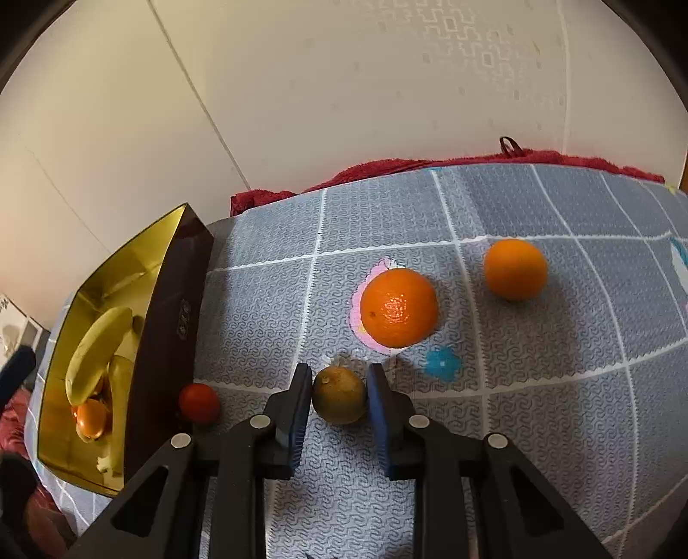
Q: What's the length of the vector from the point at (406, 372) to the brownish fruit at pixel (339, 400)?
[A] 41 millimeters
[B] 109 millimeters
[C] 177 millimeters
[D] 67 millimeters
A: A
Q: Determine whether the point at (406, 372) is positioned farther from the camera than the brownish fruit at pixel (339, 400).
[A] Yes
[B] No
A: A
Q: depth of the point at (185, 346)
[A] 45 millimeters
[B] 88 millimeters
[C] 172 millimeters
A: C
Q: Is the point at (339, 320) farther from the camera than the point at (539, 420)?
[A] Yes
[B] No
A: A
